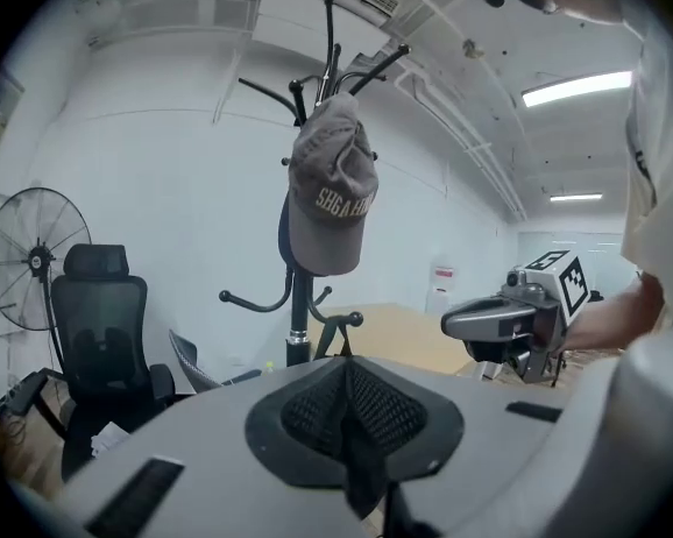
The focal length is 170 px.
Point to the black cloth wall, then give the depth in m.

The camera can't see the black cloth wall from here.

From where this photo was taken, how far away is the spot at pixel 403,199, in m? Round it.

The range from the camera to the spot at pixel 403,199 is 1.7 m.

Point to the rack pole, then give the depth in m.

297,305, 0.3 m

